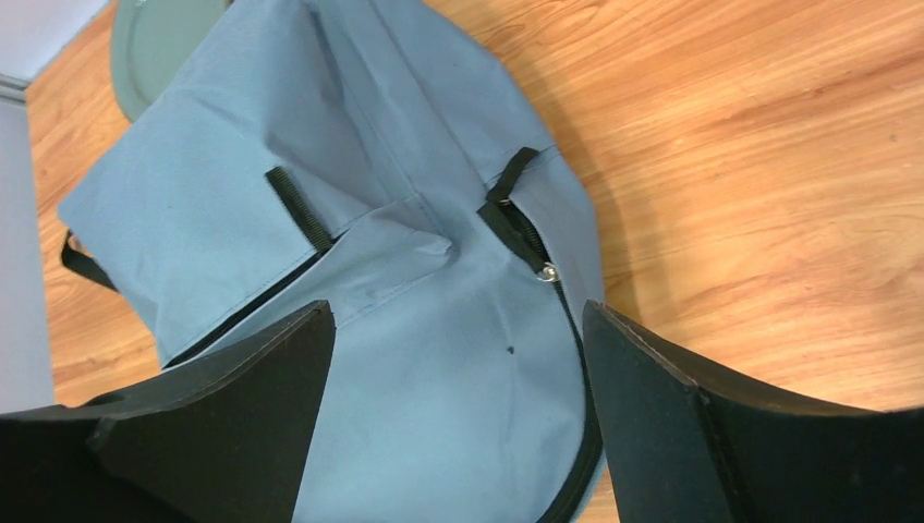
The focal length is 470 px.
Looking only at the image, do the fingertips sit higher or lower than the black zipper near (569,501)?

higher

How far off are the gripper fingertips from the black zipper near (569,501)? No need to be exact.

15 cm

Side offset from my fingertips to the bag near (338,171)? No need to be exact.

left 6 cm

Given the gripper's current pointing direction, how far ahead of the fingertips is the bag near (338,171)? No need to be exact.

11 cm

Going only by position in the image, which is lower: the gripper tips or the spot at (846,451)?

the spot at (846,451)

